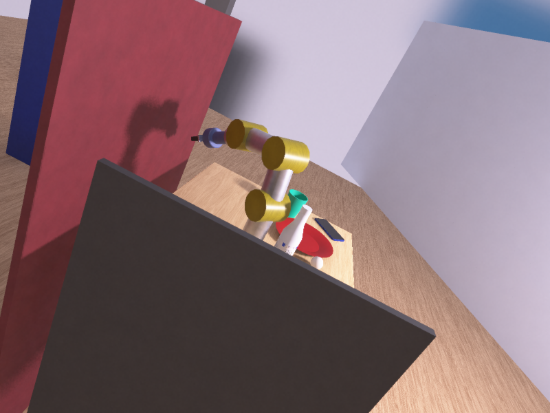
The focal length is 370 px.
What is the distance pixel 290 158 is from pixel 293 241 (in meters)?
0.240

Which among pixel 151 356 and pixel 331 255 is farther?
pixel 331 255

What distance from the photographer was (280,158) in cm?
93.6

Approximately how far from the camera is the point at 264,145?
0.979 metres

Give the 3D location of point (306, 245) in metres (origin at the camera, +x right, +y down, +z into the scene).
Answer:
(0.114, 0.141, 1.342)

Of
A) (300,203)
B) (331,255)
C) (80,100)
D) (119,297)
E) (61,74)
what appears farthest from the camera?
(300,203)

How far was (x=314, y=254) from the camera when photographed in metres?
1.295

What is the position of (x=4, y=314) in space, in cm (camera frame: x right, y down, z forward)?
(-63.7, 25.5, 87.0)

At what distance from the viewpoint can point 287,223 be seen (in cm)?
140.8

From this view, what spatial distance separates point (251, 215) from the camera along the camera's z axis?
1005 millimetres

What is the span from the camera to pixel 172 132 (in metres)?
1.307

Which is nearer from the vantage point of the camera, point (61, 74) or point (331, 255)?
point (61, 74)

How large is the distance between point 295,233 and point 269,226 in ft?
0.247

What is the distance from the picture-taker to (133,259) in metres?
0.749

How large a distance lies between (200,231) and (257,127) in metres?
0.506

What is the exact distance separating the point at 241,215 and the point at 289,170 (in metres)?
0.406

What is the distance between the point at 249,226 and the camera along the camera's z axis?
103.2cm

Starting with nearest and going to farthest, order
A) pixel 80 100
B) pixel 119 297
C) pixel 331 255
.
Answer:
pixel 80 100 < pixel 119 297 < pixel 331 255

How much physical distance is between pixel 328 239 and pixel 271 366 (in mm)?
760

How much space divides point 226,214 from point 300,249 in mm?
284

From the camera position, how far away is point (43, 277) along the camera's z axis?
0.936 metres

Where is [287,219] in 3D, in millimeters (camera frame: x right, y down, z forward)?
(49, 52, 1425)
